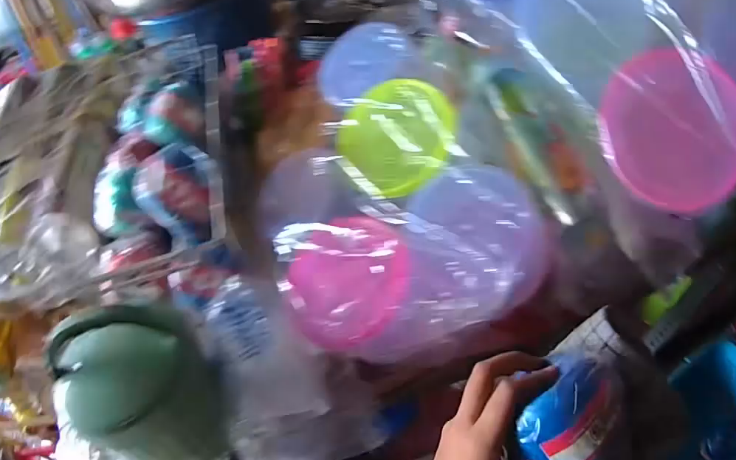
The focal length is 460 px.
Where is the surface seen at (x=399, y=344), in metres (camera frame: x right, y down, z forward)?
(0.027, 0.098, 0.381)

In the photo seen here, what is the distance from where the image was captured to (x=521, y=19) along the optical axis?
43.4 cm

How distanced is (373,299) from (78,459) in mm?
703

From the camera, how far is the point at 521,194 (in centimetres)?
37.2

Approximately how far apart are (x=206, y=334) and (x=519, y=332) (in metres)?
0.322

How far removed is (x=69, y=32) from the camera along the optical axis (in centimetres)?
133.8

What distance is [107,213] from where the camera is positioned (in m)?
0.464

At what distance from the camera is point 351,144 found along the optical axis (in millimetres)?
452

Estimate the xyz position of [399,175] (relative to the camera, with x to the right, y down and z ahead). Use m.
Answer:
(0.028, -0.049, 0.412)

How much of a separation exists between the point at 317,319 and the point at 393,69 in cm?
29.9

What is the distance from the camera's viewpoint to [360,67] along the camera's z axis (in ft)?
1.698

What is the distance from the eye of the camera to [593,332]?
11.22 inches

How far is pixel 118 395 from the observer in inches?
11.49

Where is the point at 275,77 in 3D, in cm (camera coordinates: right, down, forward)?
(-12.7, -20.8, 58.9)

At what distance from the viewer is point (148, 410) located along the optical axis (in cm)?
29.4
